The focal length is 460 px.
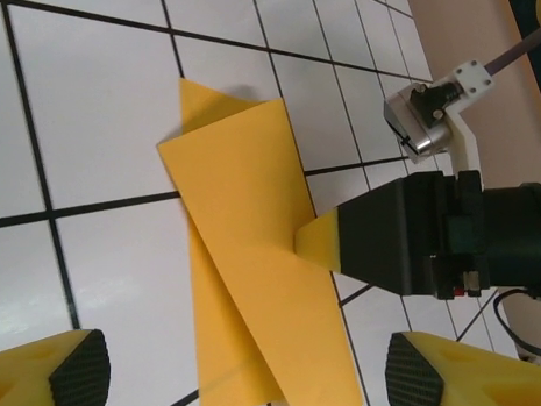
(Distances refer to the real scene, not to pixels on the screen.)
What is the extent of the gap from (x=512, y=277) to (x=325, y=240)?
10.1 cm

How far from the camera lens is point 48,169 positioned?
194 millimetres

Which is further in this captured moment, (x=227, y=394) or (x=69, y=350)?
(x=227, y=394)

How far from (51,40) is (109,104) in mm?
40

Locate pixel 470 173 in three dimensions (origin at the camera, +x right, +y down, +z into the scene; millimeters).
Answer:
(100, -15, 236)

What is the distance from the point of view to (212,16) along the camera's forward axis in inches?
12.11

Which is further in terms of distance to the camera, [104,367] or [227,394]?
[227,394]

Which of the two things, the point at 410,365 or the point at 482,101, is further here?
the point at 482,101

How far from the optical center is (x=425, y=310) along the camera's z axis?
45.8cm

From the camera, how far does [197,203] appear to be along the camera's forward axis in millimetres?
250

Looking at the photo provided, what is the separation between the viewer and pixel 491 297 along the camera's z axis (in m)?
0.628

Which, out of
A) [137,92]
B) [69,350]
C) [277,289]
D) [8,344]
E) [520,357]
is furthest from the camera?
[520,357]

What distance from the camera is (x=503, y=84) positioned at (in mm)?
679

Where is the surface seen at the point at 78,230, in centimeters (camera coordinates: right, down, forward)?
(-8.5, 1.2, 19.9)

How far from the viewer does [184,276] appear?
24.0 cm

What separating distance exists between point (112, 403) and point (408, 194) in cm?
17.3

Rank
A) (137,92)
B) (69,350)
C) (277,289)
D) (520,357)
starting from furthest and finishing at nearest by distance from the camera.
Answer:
1. (520,357)
2. (277,289)
3. (137,92)
4. (69,350)

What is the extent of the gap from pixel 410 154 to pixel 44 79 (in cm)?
22.0

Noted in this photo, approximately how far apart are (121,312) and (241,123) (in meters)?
0.130

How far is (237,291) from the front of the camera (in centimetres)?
25.5

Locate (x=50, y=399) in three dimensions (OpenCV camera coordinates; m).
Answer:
(-0.033, 0.029, 0.067)

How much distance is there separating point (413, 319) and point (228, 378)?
0.241 meters

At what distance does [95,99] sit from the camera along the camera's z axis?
0.725 feet
